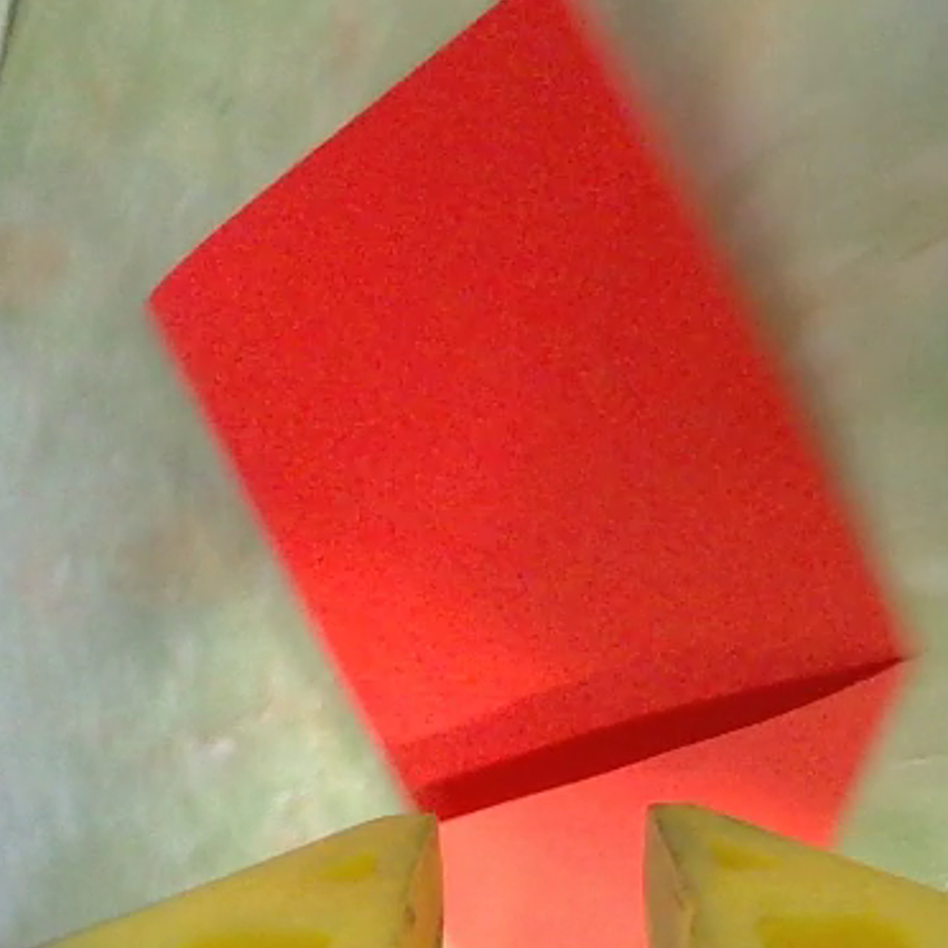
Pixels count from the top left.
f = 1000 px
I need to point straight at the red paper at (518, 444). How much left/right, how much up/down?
Left 0.1 inches; up 0.5 inches.
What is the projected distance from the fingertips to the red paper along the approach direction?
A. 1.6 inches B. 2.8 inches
B
